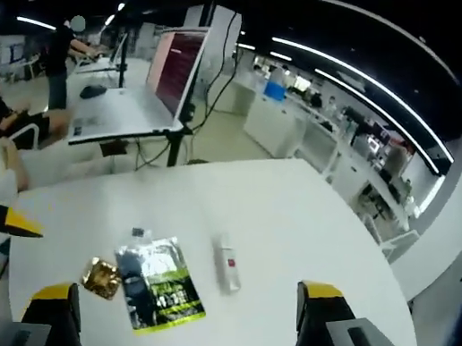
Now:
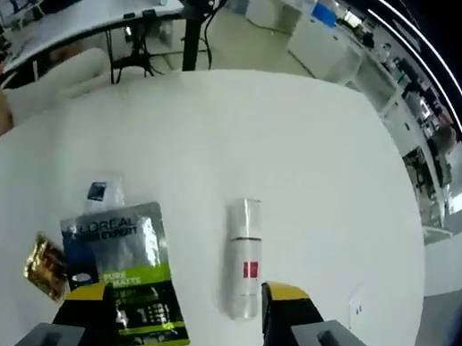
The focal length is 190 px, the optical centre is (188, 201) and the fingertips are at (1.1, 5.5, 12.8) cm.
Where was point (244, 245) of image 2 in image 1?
[226, 252]
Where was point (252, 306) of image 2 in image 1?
[236, 280]
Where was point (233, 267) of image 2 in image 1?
[222, 263]
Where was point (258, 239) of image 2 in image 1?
[232, 248]
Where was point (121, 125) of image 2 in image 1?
[144, 197]
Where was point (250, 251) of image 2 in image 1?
[229, 254]
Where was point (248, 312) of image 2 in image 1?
[233, 284]
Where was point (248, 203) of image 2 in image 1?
[224, 234]
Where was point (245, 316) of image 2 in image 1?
[232, 287]
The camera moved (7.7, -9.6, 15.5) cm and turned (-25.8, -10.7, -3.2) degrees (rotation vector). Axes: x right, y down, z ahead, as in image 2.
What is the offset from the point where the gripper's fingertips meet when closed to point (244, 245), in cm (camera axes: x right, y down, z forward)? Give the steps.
Same point in image 1: (226, 252)
Lens distortion: small
Without the rotation = (226, 252) rotated by (25.8, 10.7, 3.2) degrees = (264, 168)
Disparity in y = 168 - 245 = -77 px
Pixels from centre = 168 - 201 = -33 px
Depth = (focal length · move down - pixels from centre · move ahead) / disparity = (190 · (-9.6) - (-33) · 15.5) / (-77) = (-1824 - (-511.5)) / (-77) = -1312.5 / (-77) = 17.0 cm
Right of the camera ≈ 5.3 cm
Down from the camera ≈ 4.1 cm
Offset = (right, down, depth) - fingertips = (5.3, 4.1, 17.0) - (1.1, 5.5, 12.8) = (4.2, -1.4, 4.2) cm
Is that point where the fingertips would close? no
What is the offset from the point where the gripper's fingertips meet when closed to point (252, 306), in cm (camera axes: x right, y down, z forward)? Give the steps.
Same point in image 1: (236, 280)
Lens distortion: noticeable, but triangulation still works here
Without the rotation = (236, 280) rotated by (25.8, 10.7, 3.2) degrees = (269, 196)
Disparity in y = 196 - 306 = -110 px
Pixels from centre = 196 - 201 = -5 px
Depth = (focal length · move down - pixels from centre · move ahead) / disparity = (190 · (-9.6) - (-5) · 15.5) / (-110) = (-1824 - (-77.5)) / (-110) = -1746.5 / (-110) = 15.9 cm
Right of the camera ≈ 6.3 cm
Down from the camera ≈ 10.3 cm
Offset = (right, down, depth) - fingertips = (6.3, 10.3, 15.9) - (1.1, 5.5, 12.8) = (5.2, 4.8, 3.1) cm
Is that point where the fingertips would close? no
